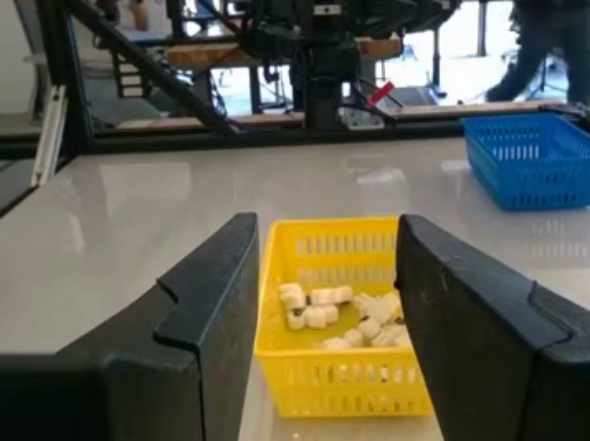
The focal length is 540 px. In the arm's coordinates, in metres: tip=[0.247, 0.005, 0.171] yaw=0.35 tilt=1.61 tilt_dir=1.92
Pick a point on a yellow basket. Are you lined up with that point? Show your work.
Yellow basket: pixel (356, 382)
Spot straight below the gripper: below the picture
Error right in the picture: about 0.017 m
Error up in the picture: about 0.147 m
Picture right, in the arm's axes = (cos(yaw), sin(yaw)) = (cos(0.35), sin(0.35)) = (0.939, 0.343)
Picture up, in the arm's axes = (-sin(yaw), cos(yaw)) = (-0.343, 0.939)
Move = error right * picture right + error up * picture up = 0.017 * (0.939, 0.343) + 0.147 * (-0.343, 0.939) = (-0.034, 0.144) m
New position = tip + move = (0.247, 0.005) + (-0.034, 0.144) = (0.213, 0.149) m
Distance to move = sqrt((-0.034)^2 + 0.144^2) = 0.148 m
Lined up (within 0.02 m)? 0.148 >= 0.02, so no
